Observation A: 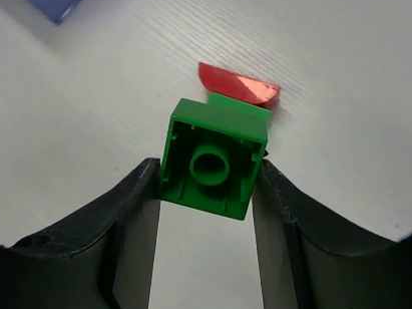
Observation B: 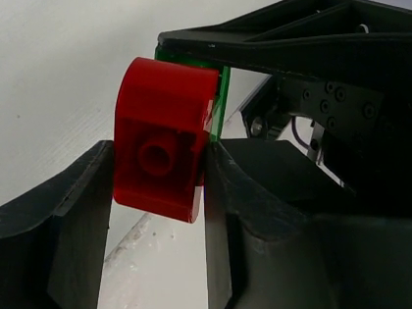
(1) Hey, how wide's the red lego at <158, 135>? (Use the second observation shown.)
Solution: I'd put it at 3.3 centimetres.
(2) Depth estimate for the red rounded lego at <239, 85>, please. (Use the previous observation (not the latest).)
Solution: Roughly 28.6 centimetres.
